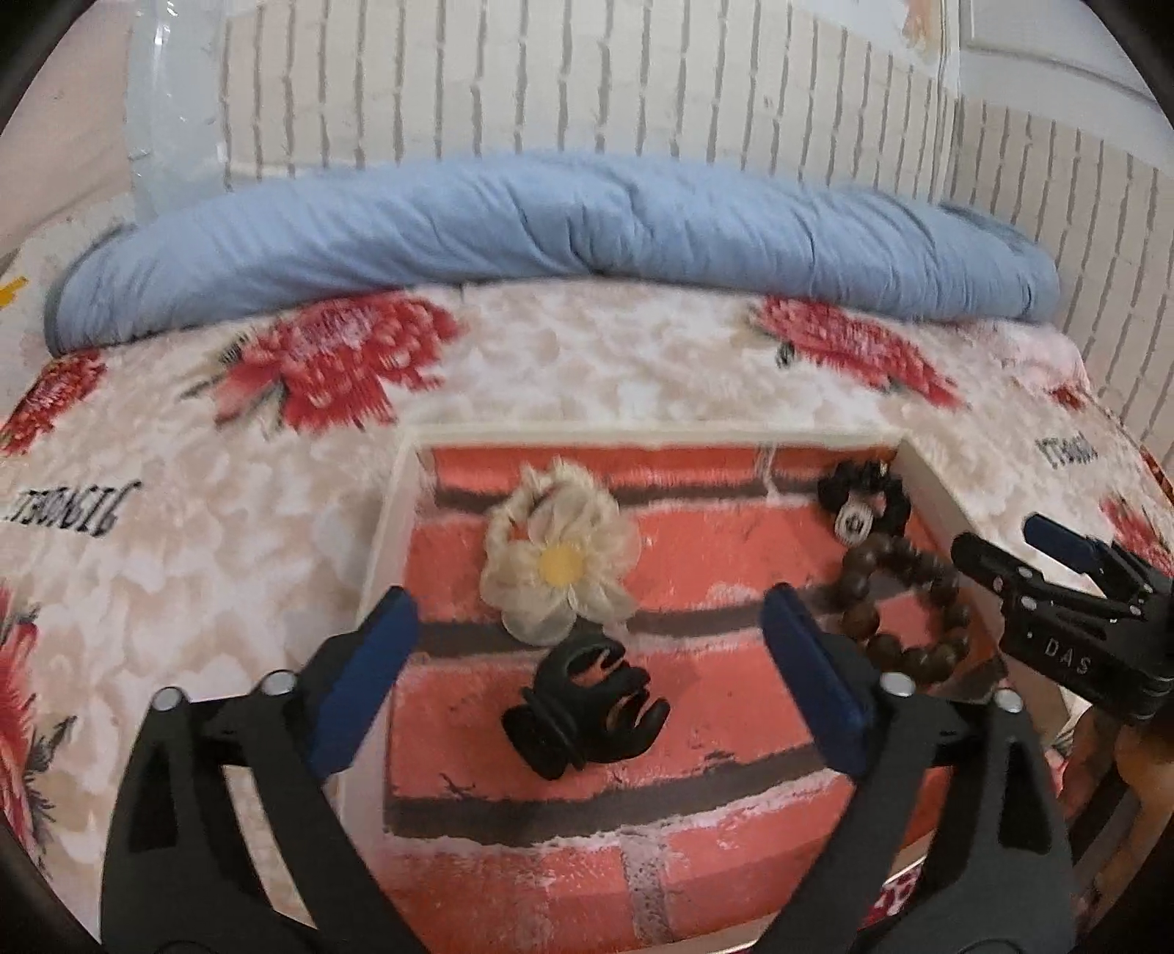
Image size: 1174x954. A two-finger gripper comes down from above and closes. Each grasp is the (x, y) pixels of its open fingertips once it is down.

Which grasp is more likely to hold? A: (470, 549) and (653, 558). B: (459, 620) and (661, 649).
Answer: A

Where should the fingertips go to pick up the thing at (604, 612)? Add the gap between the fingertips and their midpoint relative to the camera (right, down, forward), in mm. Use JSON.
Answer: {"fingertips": [[466, 548], [657, 555]], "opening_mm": 89, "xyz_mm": [-11, 39, 205]}

